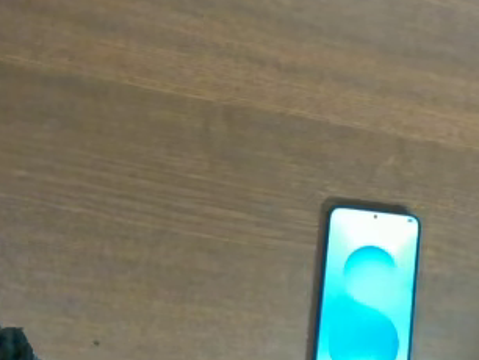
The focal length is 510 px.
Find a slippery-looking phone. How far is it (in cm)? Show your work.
Position in the image: (370, 254)
Edges: (318, 309), (412, 318)
Apparent span = √((412 - 318)² + (318 - 309)²) = 94 px
Actual span ≈ 7.6 cm
Depth = focal length · actual span / apparent span = 510 · 7.6 / 94 = 41.2 cm
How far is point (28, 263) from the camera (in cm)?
36.5
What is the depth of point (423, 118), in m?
0.432
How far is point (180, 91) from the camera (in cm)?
39.8
